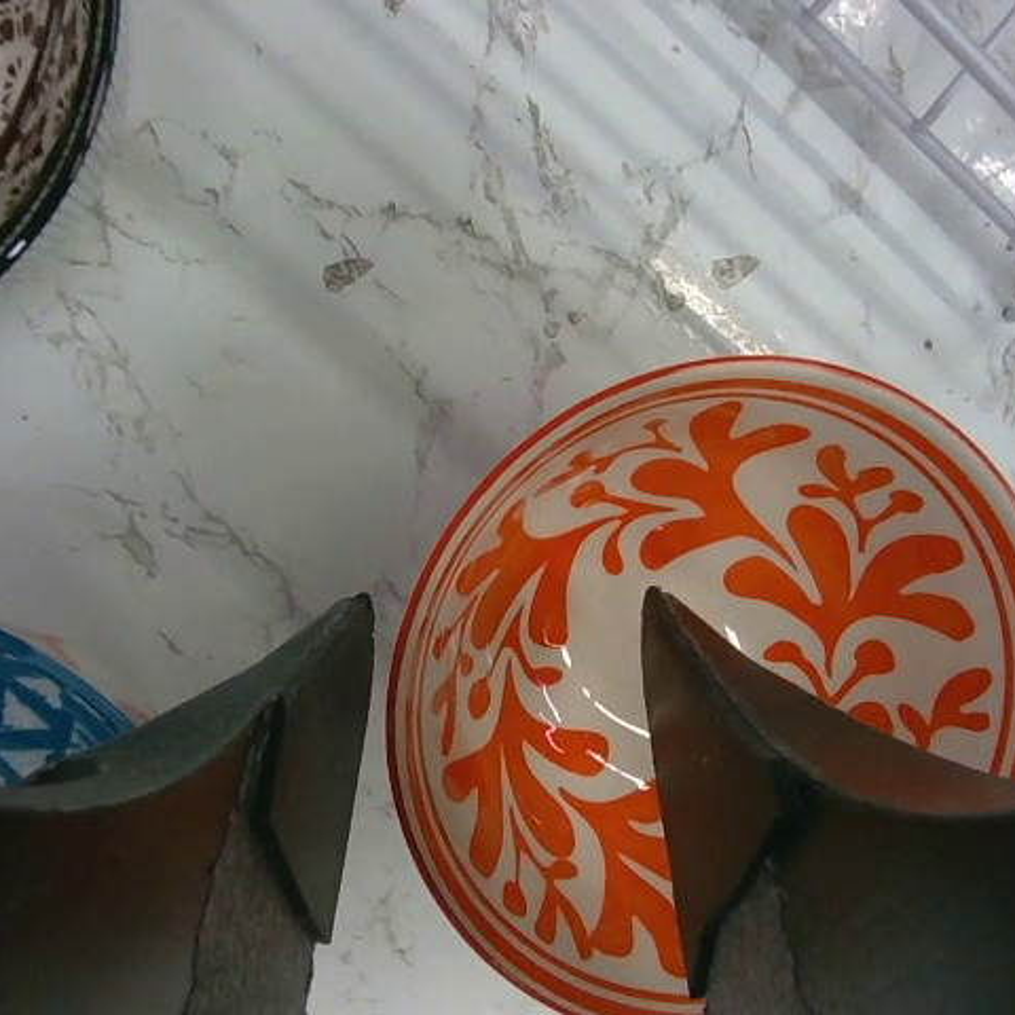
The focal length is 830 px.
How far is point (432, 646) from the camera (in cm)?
13.3
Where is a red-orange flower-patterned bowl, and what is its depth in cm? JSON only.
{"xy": [802, 502], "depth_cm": 16.3}
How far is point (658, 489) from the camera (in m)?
0.164
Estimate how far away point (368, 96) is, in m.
0.170
